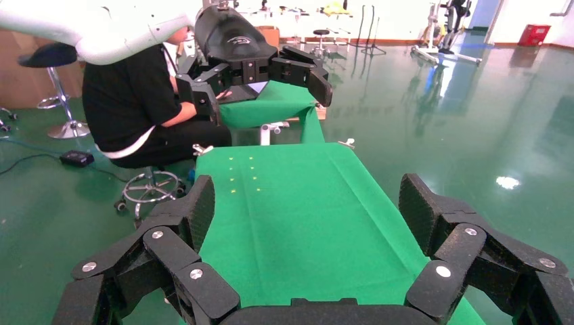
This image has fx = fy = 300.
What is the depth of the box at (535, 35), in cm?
534.3
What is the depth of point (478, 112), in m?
2.848
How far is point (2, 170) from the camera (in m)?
1.863
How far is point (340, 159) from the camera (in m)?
1.063
